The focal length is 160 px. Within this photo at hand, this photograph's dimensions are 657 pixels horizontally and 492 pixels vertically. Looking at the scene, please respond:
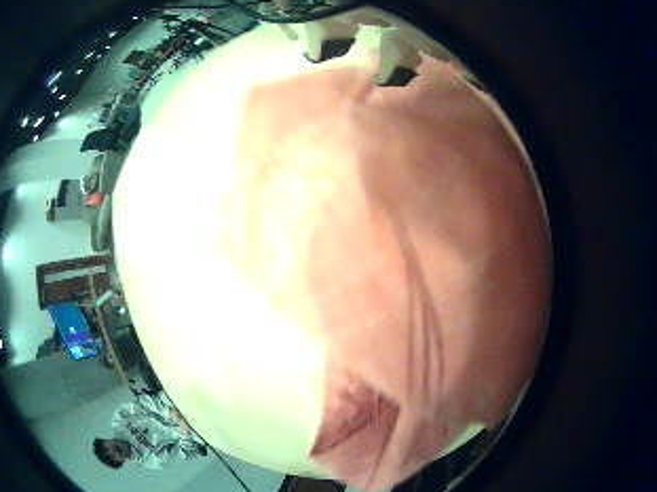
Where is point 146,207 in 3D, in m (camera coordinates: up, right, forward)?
(0.069, -0.240, 0.122)

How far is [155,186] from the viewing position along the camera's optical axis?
0.119m

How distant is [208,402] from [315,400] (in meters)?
0.184

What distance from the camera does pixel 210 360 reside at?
10.8cm

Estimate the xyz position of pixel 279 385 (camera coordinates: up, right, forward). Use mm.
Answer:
(-121, -32, 101)

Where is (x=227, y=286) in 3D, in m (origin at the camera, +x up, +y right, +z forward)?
(-0.031, -0.079, 0.105)

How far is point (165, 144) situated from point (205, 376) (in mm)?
324

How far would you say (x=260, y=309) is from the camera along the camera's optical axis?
0.332ft

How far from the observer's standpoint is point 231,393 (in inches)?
4.16

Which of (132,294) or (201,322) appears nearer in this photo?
(201,322)

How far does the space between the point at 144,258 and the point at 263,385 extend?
239 mm

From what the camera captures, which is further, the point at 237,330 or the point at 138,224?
the point at 138,224

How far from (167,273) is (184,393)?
0.242 m

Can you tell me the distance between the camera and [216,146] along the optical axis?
4.21 inches

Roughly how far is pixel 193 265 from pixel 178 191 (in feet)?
0.279

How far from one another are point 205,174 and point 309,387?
0.208 m

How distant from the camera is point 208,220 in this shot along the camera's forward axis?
0.107 m

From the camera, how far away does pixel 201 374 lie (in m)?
0.110

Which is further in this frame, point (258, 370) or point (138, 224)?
point (138, 224)

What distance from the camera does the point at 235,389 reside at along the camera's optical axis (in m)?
0.105

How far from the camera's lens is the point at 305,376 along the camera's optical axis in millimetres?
99
